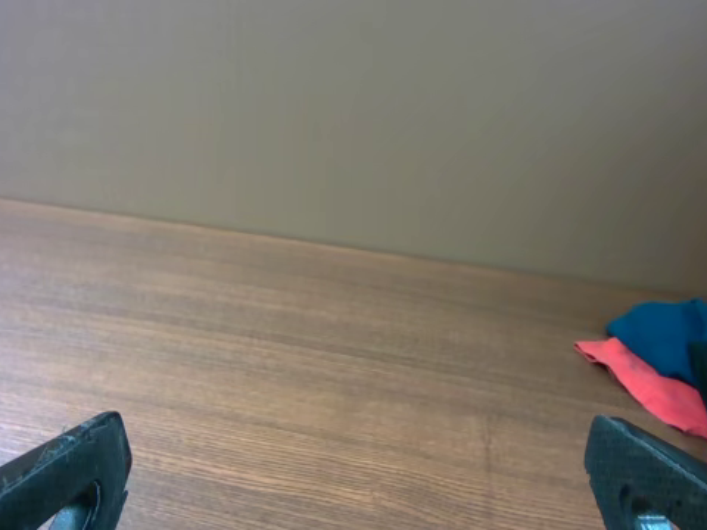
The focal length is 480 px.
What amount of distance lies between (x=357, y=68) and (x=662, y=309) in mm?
395

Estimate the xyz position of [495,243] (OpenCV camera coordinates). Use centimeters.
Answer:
(17.5, -2.6, 58.1)

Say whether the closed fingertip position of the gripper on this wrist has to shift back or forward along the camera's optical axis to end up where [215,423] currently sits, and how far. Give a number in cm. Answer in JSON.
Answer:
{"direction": "forward", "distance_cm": 24.1}

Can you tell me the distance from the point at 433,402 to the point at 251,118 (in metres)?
0.382

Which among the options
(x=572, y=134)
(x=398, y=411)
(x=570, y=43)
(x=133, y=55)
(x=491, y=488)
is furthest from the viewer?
(x=133, y=55)

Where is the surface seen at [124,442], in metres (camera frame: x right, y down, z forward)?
(-0.046, 0.035, 0.096)

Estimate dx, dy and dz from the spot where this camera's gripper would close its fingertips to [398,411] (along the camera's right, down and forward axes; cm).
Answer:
(3.2, 7.6, 26.6)

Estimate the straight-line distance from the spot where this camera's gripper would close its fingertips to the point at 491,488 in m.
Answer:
0.252

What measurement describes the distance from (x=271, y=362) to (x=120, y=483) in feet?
1.016

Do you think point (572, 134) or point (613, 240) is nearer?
point (572, 134)

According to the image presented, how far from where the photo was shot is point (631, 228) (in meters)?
0.545

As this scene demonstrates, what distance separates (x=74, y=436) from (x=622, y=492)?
3.72 inches

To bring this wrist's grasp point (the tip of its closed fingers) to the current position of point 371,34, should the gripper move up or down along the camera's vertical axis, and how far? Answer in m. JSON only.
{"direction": "up", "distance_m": 0.276}

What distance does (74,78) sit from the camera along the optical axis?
22.58 inches

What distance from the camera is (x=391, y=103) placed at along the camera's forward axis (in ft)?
1.726

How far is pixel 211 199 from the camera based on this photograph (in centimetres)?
61.6

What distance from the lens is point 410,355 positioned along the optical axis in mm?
426

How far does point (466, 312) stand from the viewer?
498mm

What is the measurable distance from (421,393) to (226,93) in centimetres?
39.9

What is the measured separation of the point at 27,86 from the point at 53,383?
420mm

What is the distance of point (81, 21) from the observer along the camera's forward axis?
54.2 cm

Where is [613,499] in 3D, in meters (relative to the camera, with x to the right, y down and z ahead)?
(0.048, 0.043, 0.085)

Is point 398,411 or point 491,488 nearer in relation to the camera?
point 491,488

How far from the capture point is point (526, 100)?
0.502 m

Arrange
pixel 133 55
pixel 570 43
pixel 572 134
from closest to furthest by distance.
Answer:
1. pixel 570 43
2. pixel 572 134
3. pixel 133 55

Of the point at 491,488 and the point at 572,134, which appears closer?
the point at 491,488

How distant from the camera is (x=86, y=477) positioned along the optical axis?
0.081 meters
